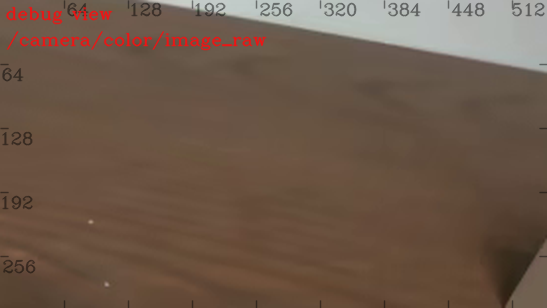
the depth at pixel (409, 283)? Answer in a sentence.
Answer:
As far as I can tell, pixel (409, 283) is 14.5 in from the camera.
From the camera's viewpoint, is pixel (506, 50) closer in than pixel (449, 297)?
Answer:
no
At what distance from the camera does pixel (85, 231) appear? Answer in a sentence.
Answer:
As far as I can tell, pixel (85, 231) is 13.3 in from the camera.
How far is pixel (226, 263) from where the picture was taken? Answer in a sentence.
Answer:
The z-distance from the camera to pixel (226, 263) is 13.5 in.
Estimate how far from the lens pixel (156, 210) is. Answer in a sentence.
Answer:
Along the camera's viewing axis, pixel (156, 210) is 14.4 in out.
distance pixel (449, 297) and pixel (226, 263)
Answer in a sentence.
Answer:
The distance separating pixel (449, 297) and pixel (226, 263) is roughly 4.9 in.
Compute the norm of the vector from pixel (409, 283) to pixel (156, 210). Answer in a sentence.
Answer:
The real-world distance between pixel (409, 283) and pixel (156, 210) is approximately 5.8 in.
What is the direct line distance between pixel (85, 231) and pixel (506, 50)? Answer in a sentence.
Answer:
Measured point to point, pixel (85, 231) and pixel (506, 50) are 18.8 in apart.
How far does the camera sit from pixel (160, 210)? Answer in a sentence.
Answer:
The distance between the lens and pixel (160, 210) is 14.4 in.
